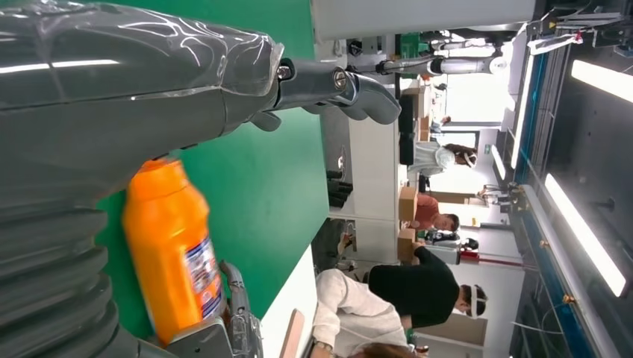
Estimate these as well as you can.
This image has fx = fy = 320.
Q1. Distance of the spot at [444, 240] from the lens?
A1. 3.23 m

